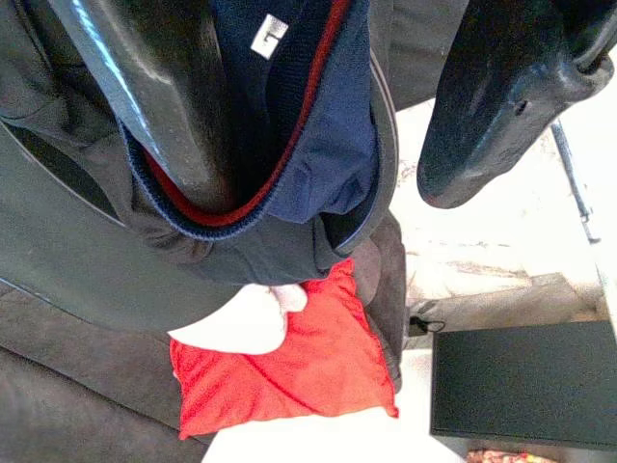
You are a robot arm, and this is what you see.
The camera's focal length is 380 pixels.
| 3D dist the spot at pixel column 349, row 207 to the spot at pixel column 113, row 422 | 89.9 cm |
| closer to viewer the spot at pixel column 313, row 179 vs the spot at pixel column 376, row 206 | the spot at pixel column 313, row 179 |
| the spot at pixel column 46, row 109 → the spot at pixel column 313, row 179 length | 15.0 cm |
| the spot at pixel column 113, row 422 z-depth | 89.2 cm |
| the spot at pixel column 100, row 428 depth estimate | 86.7 cm |
